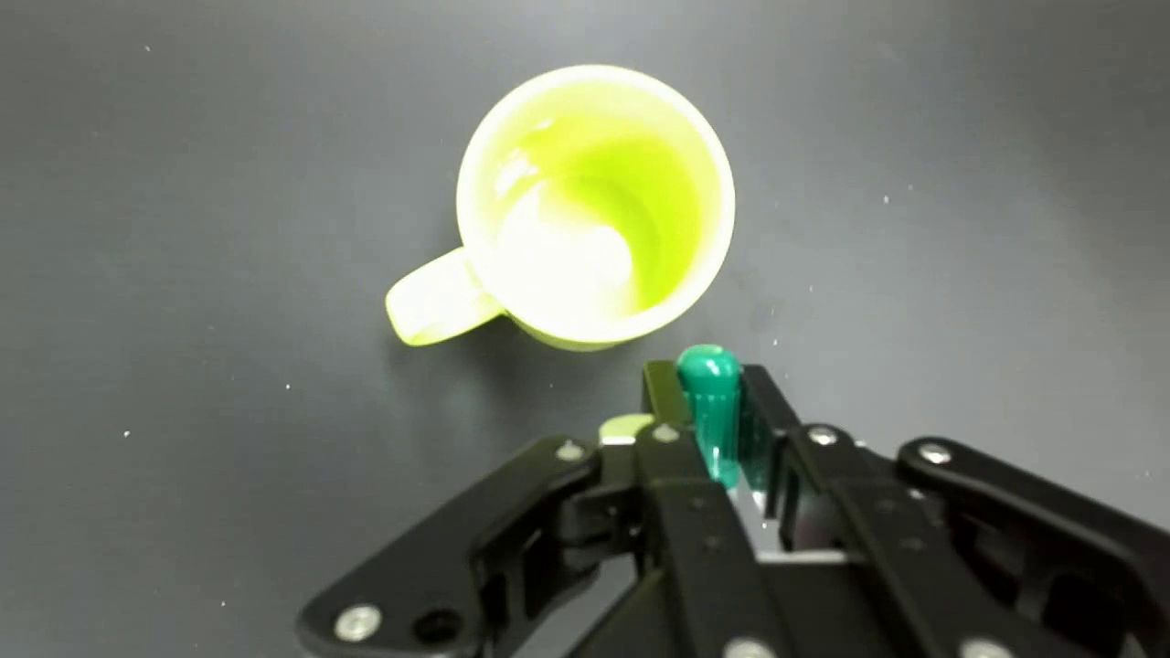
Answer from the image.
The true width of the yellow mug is 8.3 centimeters.
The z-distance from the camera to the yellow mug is 30.0 centimeters.
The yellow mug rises 9.7 centimeters from the tabletop.
